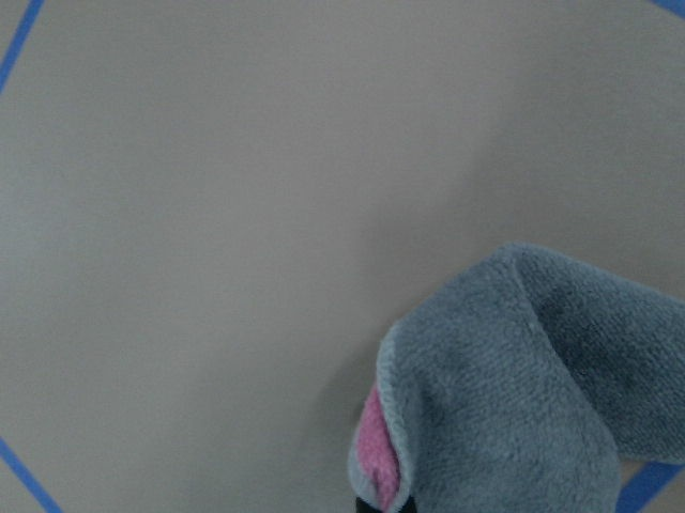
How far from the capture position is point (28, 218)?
0.293 metres

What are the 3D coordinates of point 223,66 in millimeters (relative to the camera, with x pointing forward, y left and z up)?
(245, 60, 93)

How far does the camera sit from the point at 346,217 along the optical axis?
0.226 m

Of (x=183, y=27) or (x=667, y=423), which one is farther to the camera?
(x=183, y=27)

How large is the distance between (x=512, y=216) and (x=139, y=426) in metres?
0.221

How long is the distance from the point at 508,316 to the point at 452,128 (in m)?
0.086

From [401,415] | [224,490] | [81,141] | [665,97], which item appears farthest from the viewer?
[81,141]

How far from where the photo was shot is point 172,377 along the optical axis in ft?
0.854

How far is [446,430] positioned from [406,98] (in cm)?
13.6

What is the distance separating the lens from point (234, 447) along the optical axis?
0.817 feet

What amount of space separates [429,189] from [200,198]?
0.382 feet

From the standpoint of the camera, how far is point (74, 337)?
0.928 feet

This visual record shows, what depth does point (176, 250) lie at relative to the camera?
25.7 cm

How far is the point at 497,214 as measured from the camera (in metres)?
0.203

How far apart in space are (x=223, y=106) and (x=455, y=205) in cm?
12.5

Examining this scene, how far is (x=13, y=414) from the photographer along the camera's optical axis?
30.2 cm

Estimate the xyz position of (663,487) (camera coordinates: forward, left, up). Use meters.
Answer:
(0.179, -0.116, -0.085)

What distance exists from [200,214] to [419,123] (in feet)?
0.386

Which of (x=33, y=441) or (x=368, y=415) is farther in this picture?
(x=33, y=441)

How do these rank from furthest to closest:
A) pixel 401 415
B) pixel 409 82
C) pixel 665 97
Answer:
pixel 409 82 → pixel 665 97 → pixel 401 415

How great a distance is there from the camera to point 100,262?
0.275 meters

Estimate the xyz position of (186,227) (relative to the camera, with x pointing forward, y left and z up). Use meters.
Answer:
(0.255, 0.081, 0.014)
